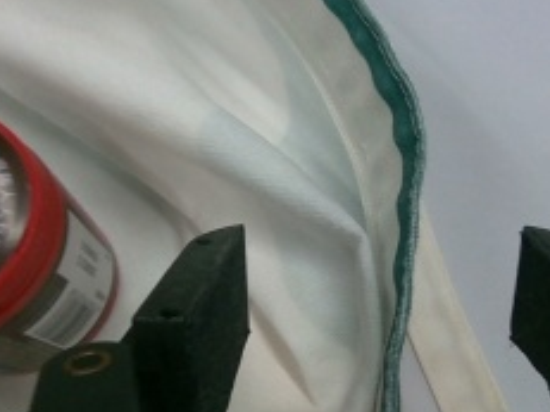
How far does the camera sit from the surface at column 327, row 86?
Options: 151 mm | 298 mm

151 mm

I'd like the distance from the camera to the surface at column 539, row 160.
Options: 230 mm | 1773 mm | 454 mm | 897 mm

230 mm

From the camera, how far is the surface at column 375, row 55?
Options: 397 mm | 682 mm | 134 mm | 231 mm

134 mm

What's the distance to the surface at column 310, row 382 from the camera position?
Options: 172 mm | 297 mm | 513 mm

172 mm

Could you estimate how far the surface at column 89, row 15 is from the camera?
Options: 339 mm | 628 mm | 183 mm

183 mm

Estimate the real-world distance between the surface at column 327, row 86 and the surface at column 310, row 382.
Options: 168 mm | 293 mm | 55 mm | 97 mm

97 mm

